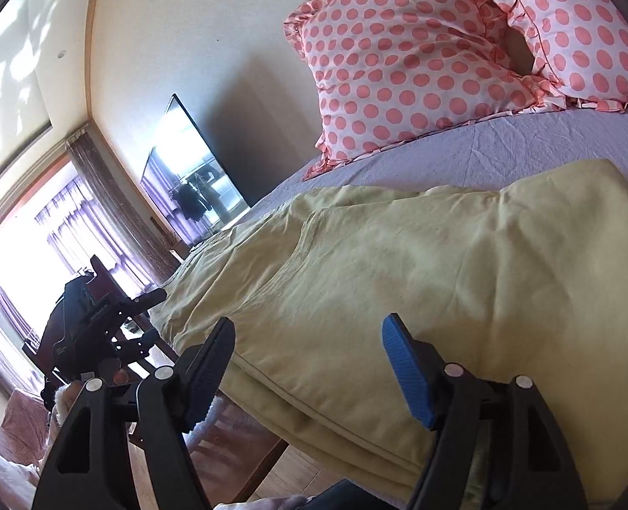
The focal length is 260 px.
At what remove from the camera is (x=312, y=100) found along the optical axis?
0.65 metres

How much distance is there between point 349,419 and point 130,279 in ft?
13.13

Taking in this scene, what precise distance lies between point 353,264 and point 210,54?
3.123 ft

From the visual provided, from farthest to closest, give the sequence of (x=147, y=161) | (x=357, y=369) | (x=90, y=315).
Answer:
(x=147, y=161)
(x=90, y=315)
(x=357, y=369)

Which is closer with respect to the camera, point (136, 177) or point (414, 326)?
point (414, 326)

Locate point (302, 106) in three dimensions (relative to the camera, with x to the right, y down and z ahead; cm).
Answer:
(-3.2, -43.5, 68.0)

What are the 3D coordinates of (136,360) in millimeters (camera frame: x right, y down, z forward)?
(-246, 148, 281)

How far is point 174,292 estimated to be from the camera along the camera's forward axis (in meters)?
0.36

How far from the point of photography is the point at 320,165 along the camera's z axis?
0.54 m

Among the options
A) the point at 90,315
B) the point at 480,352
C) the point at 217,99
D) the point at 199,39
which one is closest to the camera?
the point at 480,352

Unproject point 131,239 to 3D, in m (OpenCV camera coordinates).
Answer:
(-2.137, -0.175, 2.526)

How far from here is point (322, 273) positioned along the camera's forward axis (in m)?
0.21

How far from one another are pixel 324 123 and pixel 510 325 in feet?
1.63

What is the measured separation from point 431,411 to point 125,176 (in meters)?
3.47

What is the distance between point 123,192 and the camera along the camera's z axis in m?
2.46

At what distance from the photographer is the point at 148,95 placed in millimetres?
1044

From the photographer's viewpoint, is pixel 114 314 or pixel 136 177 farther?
pixel 136 177

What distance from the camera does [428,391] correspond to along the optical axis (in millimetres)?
69

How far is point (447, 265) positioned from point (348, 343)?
75 millimetres

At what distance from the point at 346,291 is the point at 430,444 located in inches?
4.71

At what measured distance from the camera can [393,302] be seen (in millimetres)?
149

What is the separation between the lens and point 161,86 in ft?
3.07

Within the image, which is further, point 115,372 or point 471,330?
point 115,372
